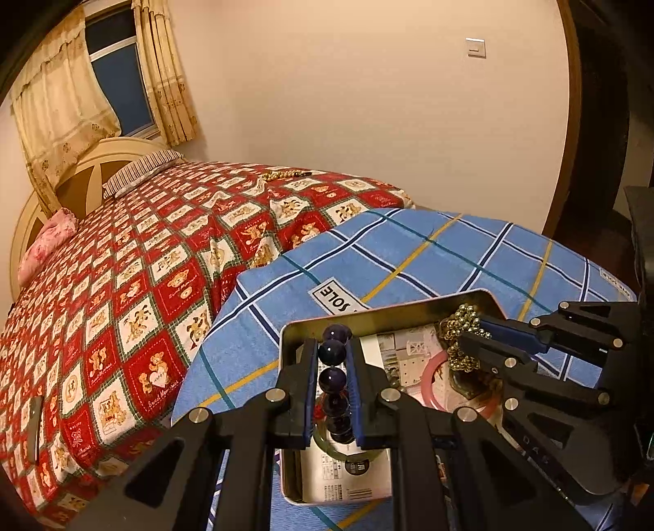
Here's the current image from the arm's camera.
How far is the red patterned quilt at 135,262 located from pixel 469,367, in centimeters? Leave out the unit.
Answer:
60.5
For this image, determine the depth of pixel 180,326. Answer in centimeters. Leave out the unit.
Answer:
29.0
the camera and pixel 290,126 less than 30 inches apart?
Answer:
nope
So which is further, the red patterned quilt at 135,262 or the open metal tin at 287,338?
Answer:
red patterned quilt
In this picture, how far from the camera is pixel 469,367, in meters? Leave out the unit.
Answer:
0.158
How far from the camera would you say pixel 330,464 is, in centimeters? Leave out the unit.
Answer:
15.7
